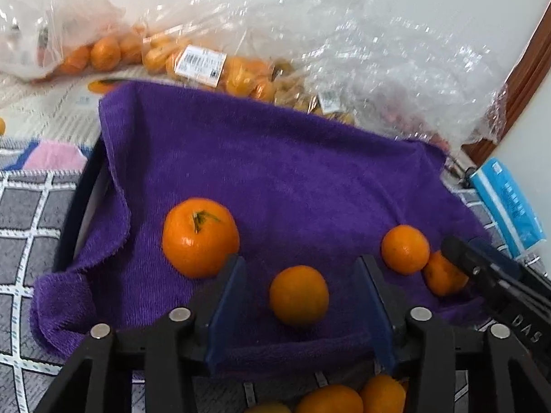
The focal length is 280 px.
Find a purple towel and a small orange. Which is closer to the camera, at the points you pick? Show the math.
Purple towel: at (287, 165), depth ≈ 24.7 cm
Small orange: at (299, 294), depth ≈ 13.4 cm
Depths: 13.4 < 24.7
Closer: small orange
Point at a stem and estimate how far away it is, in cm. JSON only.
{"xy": [199, 219], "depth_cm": 13.0}
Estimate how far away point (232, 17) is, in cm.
27.0
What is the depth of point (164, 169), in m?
0.186
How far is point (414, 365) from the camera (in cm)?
5.7
